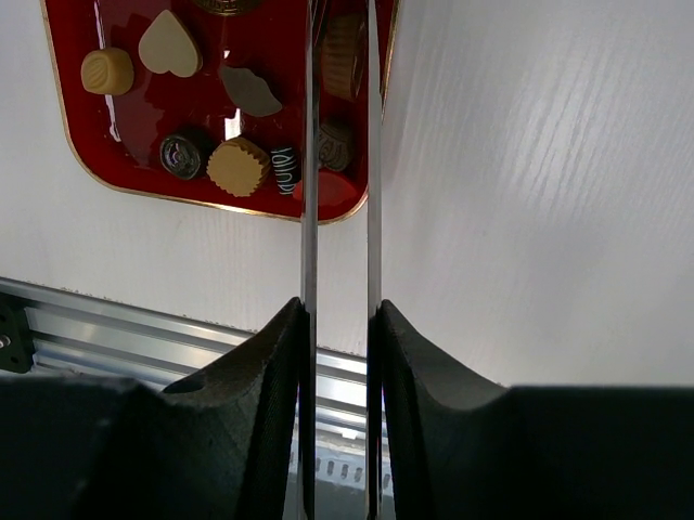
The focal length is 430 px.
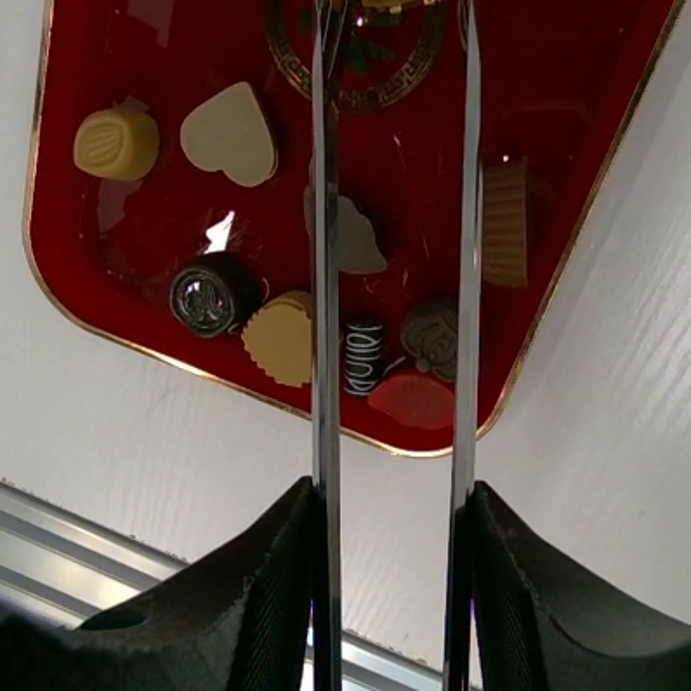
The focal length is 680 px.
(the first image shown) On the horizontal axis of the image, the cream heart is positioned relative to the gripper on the left.
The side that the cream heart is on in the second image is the left.
